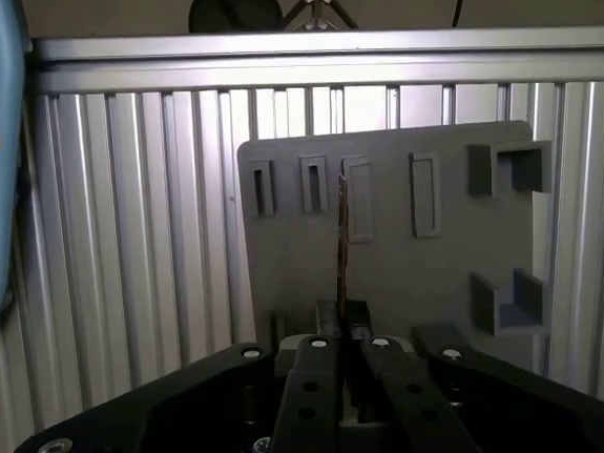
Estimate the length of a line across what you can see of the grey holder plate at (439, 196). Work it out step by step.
Actual span ≈ 20.6 cm
Edges: (247, 244), (530, 244)
Apparent span = 530 - 247 = 283 px
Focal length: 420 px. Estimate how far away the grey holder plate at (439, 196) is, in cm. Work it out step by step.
Depth = focal length · actual span / apparent span = 420 · 20.6 / 283 = 30.6 cm
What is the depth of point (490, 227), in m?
0.297
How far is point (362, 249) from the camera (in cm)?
29.8
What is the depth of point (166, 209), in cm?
30.1
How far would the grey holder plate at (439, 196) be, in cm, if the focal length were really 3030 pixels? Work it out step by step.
Depth = focal length · actual span / apparent span = 3030 · 20.6 / 283 = 220.6 cm
